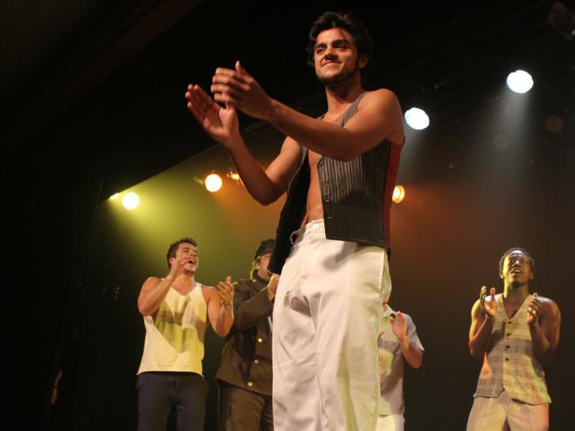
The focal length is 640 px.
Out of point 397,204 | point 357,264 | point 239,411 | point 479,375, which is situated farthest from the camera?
point 397,204

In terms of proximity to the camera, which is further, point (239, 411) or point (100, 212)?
point (100, 212)

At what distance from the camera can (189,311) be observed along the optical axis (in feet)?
14.9

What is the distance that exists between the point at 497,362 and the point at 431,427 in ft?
4.32

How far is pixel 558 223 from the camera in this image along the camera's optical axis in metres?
5.17

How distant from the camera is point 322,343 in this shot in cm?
164

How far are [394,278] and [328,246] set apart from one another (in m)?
4.33

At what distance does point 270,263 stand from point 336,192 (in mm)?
306

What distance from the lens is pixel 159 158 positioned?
191 inches

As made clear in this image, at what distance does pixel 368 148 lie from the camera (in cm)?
174

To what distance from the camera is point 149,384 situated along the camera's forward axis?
4.12 m

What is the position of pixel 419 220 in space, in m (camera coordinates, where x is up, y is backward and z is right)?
(-0.04, -6.06, 1.25)

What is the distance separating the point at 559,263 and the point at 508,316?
93cm

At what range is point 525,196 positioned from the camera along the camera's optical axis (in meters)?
5.44

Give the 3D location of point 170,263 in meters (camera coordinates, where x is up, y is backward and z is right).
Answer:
(-0.37, -4.85, -0.88)

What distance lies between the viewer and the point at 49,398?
4.97 metres

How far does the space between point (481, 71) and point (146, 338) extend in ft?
10.5

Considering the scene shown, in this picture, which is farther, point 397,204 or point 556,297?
point 397,204

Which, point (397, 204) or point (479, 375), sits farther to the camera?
point (397, 204)

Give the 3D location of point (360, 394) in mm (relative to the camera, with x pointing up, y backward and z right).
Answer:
(-446, -1602, 182)

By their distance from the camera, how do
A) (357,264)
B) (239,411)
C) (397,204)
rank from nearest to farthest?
(357,264) → (239,411) → (397,204)

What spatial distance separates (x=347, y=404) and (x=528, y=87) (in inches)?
172

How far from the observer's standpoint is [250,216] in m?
6.70
